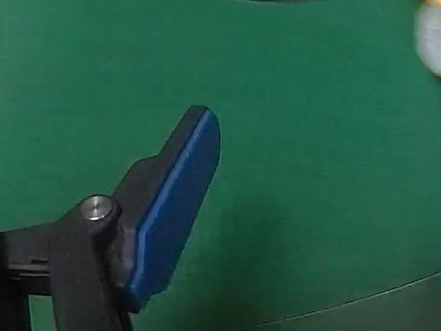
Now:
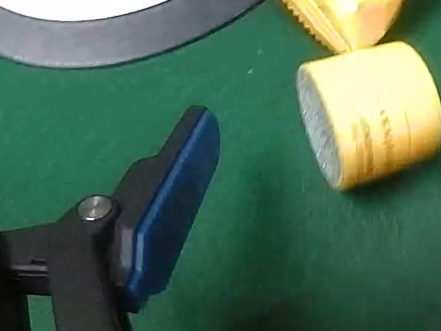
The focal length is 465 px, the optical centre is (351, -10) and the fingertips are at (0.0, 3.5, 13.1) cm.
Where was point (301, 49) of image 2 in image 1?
[410, 0]
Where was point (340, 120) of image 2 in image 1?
out of view
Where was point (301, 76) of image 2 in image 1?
[425, 12]
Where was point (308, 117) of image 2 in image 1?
[433, 39]
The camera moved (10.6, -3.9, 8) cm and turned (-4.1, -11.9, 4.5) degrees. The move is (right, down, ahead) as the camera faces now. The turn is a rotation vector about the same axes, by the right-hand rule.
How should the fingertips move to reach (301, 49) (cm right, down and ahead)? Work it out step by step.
Same point in image 1: (410, 0)
Lens distortion: small
Corrected for the turn = (410, 0) rotated by (4.1, 11.9, -4.5) degrees = (512, -43)
Parallax in x = 512 - 301 = 211 px
Pixels from centre = 512 - 351 = 161 px
Depth = (focal length · move right - pixels from centre · move ahead) / parallax = (465 · 10.6 - 161 · 8) / 211 = (4929 - 1288) / 211 = 3641 / 211 = 17.3 cm
Right of the camera = (x - centre x) · depth / focal length = (301 - 351) · 17.3 / 465 = -1.9 cm
Down from the camera = (y - centre y) · depth / focal length = (49 - (-10)) · 17.3 / 465 = 2.2 cm
Offset = (right, down, depth) - fingertips = (-1.9, 2.2, 17.3) - (0.0, 3.5, 13.1) = (-1.9, -1.3, 4.2) cm
Between the fingers? no
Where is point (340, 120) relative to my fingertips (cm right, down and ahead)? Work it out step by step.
Same point in image 1: out of view, so can't triangulate
Depth ≈ 12.0 cm
Right of the camera = (x - centre x) · depth / focal length = (340 - 351) · 12.0 / 465 = -0.3 cm
Down from the camera = (y - centre y) · depth / focal length = (120 - (-10)) · 12.0 / 465 = 3.4 cm
Offset = (right, down, depth) - fingertips = (-0.3, 3.4, 12.0) - (0.0, 3.5, 13.1) = (-0.3, -0.1, -1.1) cm
Between the fingers? yes
